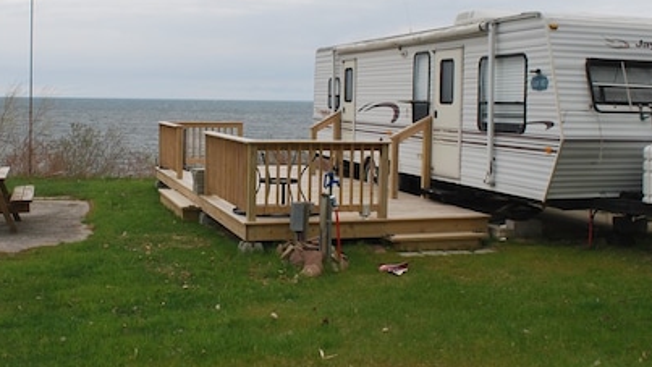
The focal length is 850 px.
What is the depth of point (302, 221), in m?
8.008
